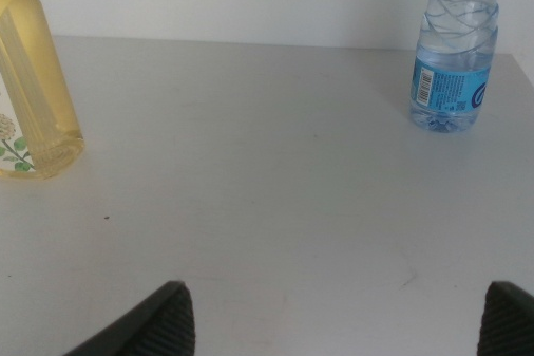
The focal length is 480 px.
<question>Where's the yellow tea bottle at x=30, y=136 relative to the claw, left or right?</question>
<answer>Left</answer>
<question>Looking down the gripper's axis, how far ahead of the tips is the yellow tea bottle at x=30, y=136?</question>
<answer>24.9 cm</answer>
